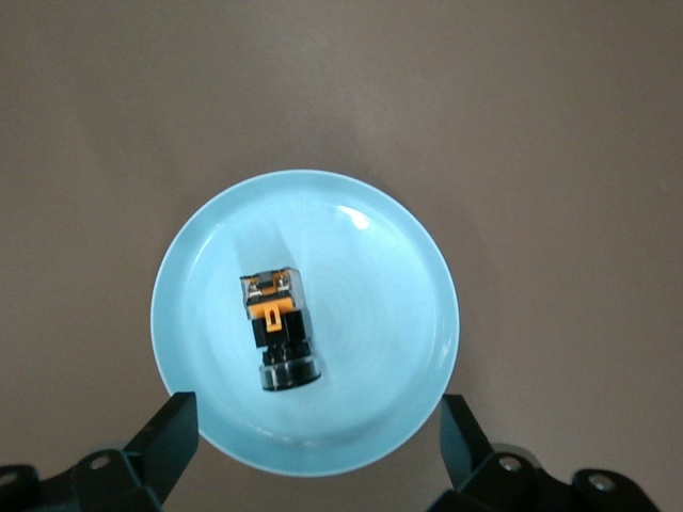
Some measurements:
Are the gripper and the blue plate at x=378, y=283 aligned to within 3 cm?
No.

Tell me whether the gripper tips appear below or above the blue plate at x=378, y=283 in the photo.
The gripper tips appear below the blue plate at x=378, y=283 in the photo.

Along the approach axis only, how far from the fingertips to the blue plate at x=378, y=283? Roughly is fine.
10 cm or so.

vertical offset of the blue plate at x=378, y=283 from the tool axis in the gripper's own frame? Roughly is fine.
It's 4 cm up.

